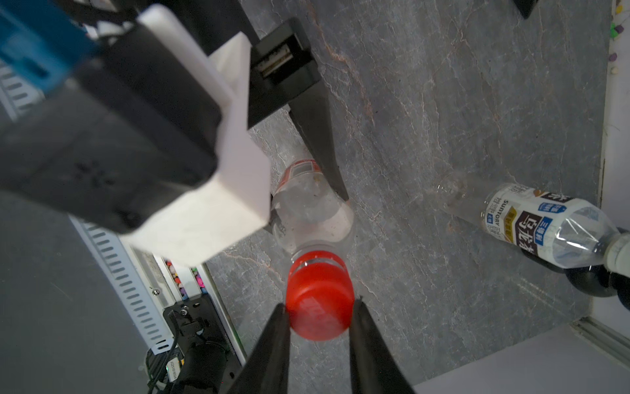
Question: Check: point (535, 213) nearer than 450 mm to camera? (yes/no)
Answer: yes

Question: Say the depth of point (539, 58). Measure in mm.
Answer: 340 mm

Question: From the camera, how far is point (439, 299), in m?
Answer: 0.417 m

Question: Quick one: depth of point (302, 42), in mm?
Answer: 94 mm

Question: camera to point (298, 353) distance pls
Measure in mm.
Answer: 397 mm

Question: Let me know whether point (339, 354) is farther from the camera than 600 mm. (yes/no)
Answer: no

